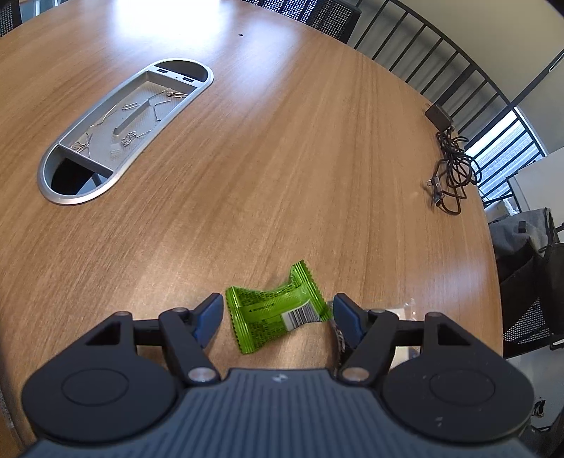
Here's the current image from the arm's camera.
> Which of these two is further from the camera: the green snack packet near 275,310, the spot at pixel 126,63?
the spot at pixel 126,63
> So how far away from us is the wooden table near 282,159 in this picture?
10.0 inches
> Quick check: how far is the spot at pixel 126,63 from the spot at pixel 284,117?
8.8 inches
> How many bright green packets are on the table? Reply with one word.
One
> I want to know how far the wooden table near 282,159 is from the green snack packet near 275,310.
6.2 inches
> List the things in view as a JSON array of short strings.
["wooden table", "green packet", "black gripper", "bundled black cable", "metal-framed table inset", "black mesh chair"]
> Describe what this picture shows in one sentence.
A black gripper is positioned over a wooden table with a small green packet near its fingers, a metal-framed inset panel to the left, and a bundled black cable near the far edge.
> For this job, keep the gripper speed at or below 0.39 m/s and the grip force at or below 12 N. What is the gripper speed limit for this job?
0.39 m/s
